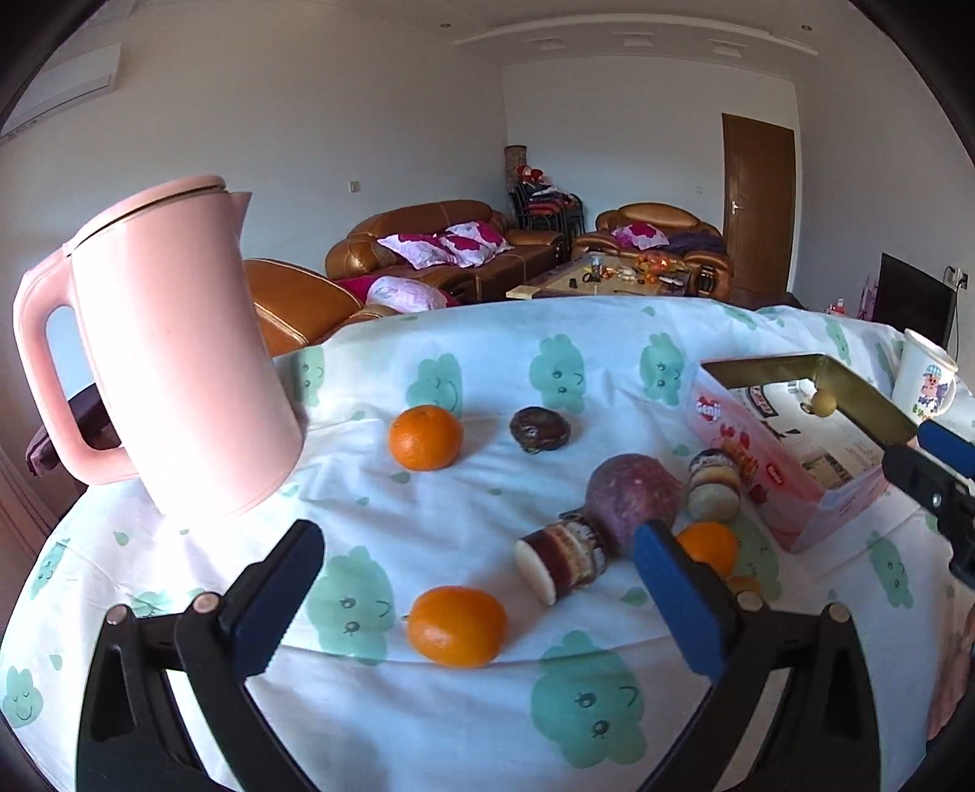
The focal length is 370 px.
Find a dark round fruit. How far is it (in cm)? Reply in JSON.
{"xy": [540, 430], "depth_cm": 23.4}
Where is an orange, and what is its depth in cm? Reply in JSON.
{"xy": [425, 437], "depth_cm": 22.7}
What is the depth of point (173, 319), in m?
0.15
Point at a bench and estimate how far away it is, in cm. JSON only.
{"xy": [464, 719], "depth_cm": 11.1}
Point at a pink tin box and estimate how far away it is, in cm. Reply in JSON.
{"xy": [787, 482], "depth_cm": 15.3}
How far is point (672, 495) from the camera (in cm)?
15.9
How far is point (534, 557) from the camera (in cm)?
14.8
